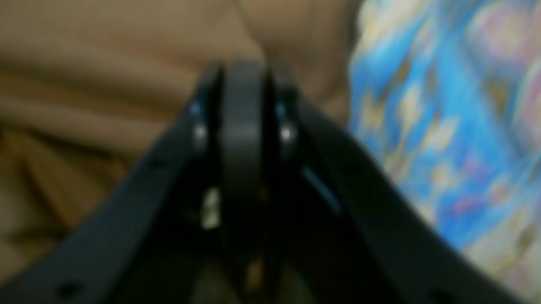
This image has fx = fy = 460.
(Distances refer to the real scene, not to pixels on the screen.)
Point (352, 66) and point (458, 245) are 3.4 inches apart.
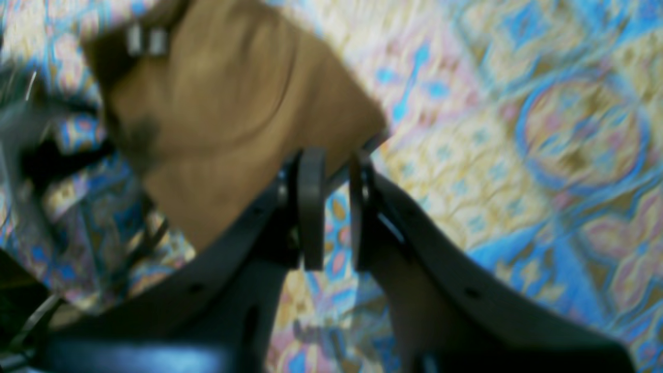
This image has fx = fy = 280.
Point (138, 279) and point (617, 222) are 14.5 inches apart.
